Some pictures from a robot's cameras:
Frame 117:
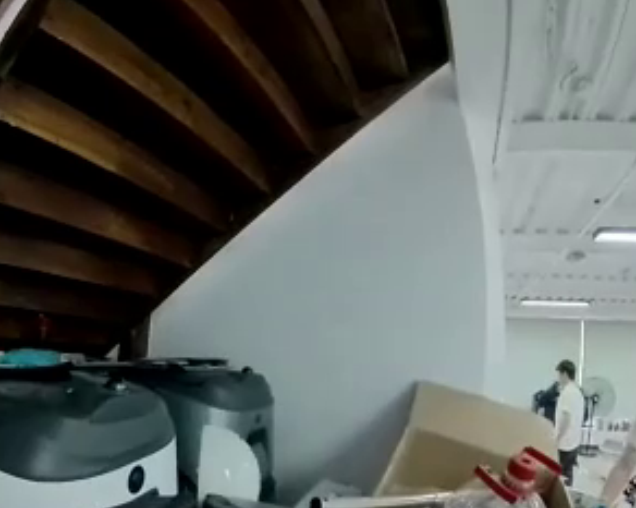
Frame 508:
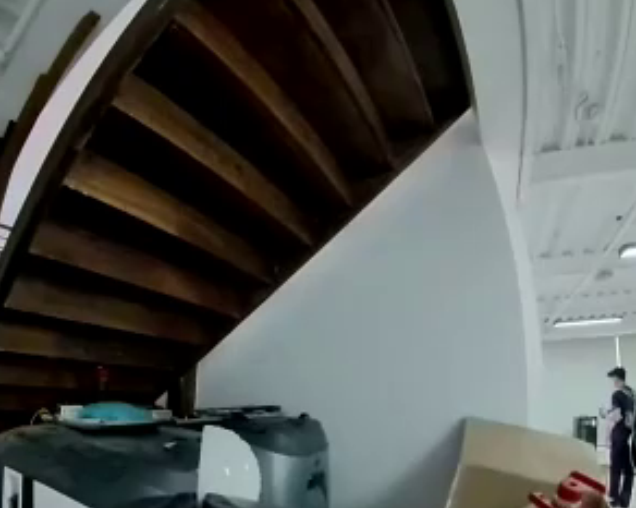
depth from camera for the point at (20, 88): approximately 3.2 feet
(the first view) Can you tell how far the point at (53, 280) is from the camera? approximately 3.9 feet
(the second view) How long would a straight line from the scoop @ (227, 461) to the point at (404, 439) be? approximately 4.8 feet
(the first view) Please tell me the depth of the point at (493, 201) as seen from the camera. approximately 6.6 feet
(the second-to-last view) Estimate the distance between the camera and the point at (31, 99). approximately 2.3 feet
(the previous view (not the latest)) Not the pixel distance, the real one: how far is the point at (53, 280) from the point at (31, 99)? approximately 2.9 feet
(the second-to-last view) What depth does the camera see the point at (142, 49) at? approximately 2.9 feet
